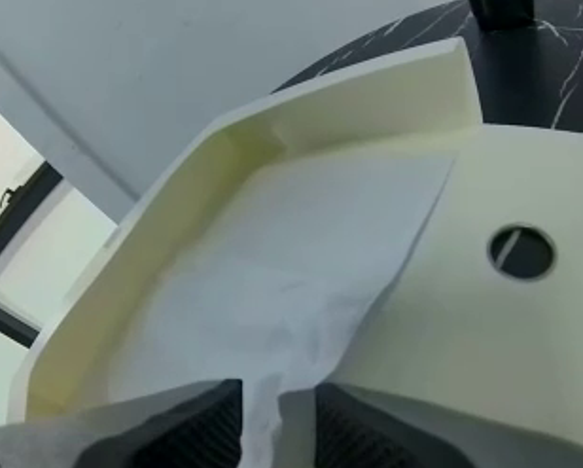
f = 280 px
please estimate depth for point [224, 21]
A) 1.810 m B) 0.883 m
B
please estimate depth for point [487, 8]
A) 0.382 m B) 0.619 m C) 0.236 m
C
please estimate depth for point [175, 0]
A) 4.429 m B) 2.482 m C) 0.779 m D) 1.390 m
C
